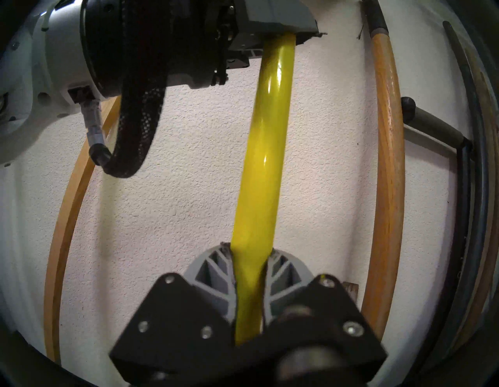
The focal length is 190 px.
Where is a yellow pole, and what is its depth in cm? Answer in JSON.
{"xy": [252, 243], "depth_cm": 10.5}
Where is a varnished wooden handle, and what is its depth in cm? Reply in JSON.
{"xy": [84, 167], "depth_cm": 22.8}
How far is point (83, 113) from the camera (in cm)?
10.1
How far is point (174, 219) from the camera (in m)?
0.270
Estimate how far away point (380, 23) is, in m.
0.262
